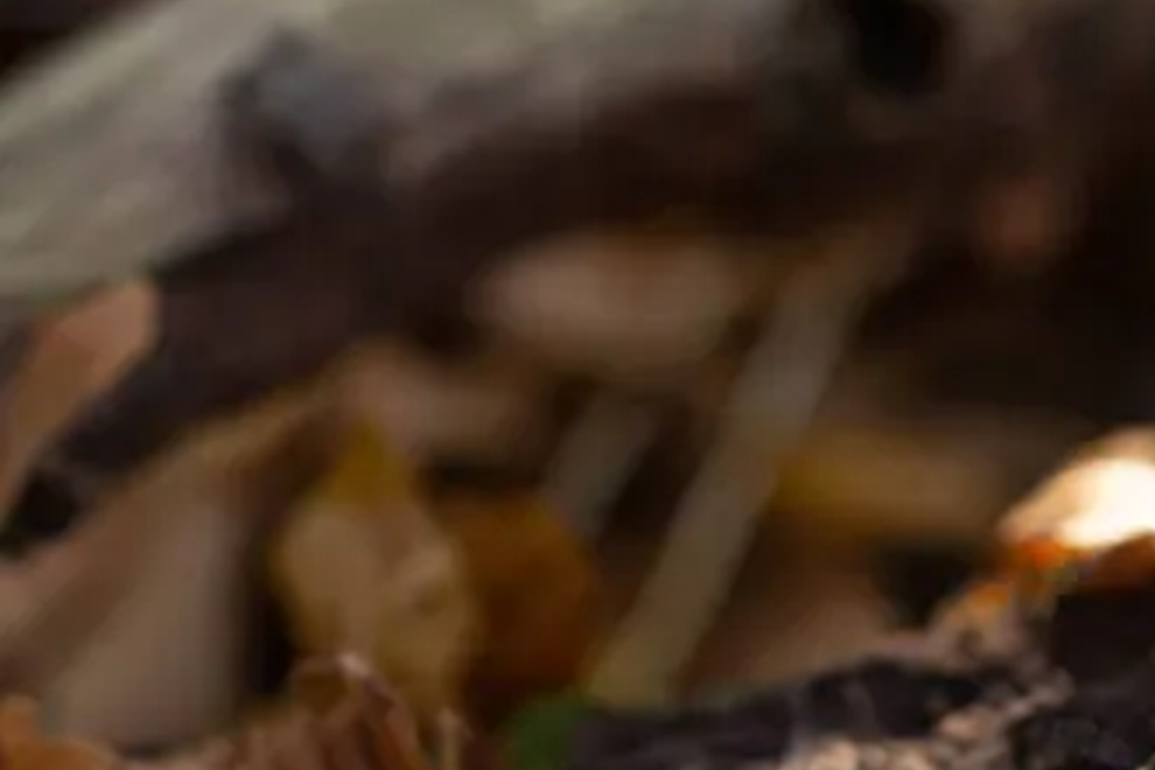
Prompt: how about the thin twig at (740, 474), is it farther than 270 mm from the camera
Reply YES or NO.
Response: YES

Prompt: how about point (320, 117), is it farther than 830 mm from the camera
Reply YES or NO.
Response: NO

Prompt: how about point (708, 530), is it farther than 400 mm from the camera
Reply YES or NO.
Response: YES

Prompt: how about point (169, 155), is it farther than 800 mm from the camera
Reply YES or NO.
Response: NO

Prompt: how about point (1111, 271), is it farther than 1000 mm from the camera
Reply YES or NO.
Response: NO

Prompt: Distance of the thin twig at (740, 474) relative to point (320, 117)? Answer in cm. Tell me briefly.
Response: The actual distance between point (320, 117) and the thin twig at (740, 474) is close to 11.7 cm.

